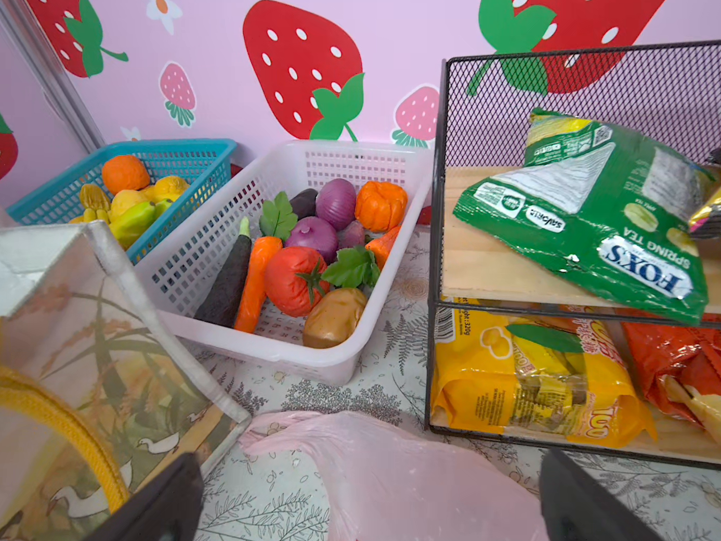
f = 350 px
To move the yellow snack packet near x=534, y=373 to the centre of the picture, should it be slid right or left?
Left
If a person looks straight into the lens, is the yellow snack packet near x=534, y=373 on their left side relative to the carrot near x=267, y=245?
Yes
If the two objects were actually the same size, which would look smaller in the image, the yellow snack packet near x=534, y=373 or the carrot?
The carrot
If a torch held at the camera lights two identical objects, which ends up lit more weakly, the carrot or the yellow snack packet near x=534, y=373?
The carrot
